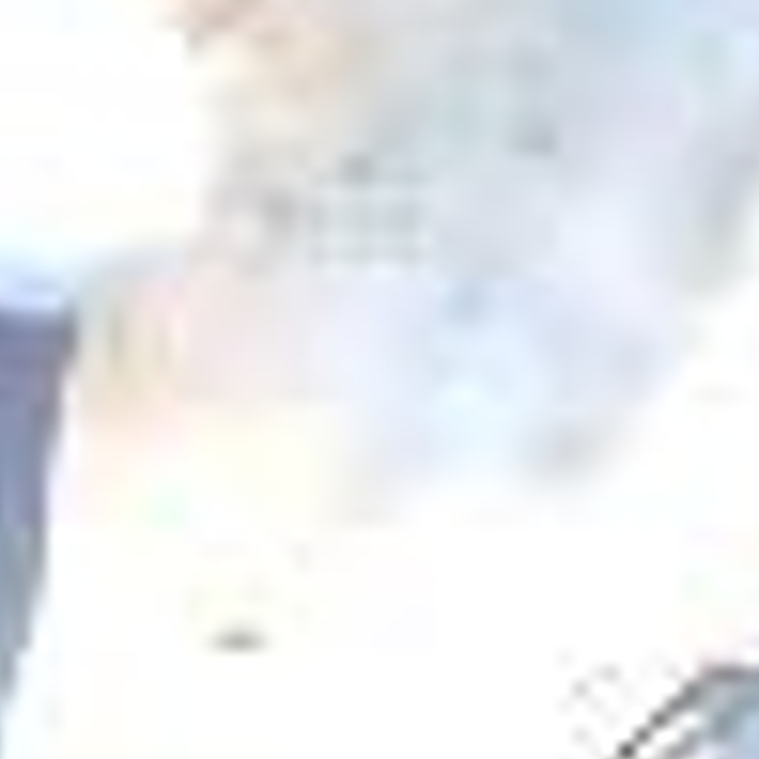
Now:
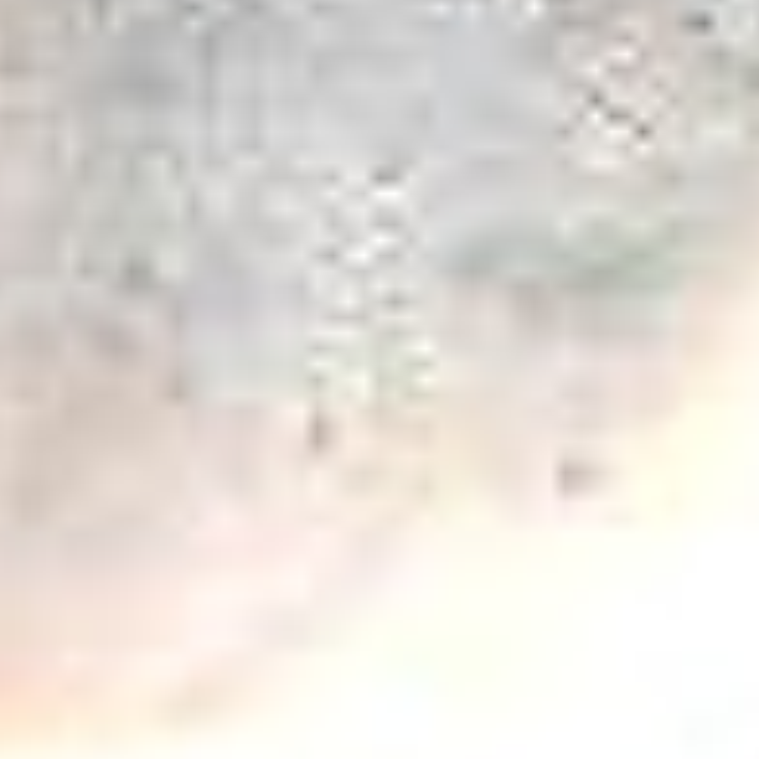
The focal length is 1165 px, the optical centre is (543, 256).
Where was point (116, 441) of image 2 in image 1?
[387, 497]
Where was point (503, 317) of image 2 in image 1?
[534, 461]
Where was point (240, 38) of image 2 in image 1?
[460, 355]
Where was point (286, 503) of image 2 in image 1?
[442, 531]
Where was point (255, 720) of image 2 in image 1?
[407, 636]
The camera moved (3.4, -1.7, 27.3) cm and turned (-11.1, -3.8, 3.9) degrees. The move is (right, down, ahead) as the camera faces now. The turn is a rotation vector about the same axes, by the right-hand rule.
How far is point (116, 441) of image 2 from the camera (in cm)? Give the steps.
In image 1: (387, 497)
Lens distortion: too large to triangulate
Depth ≈ 15.5 cm
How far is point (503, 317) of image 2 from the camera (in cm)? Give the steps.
In image 1: (534, 461)
Lens distortion: small
Corrected for the turn = (534, 461) rotated by (11.1, 3.8, -3.9) degrees = (617, 231)
Shift in x = 617 - 503 = 114 px
Pixels from centre = 617 - 543 = 74 px
Depth = (focal length · move right - pixels from centre · move ahead) / shift = (1165 · 3.4 - 74 · 27.3) / 114 = (3961 - 2020.2) / 114 = 1940.8 / 114 = 17.0 cm
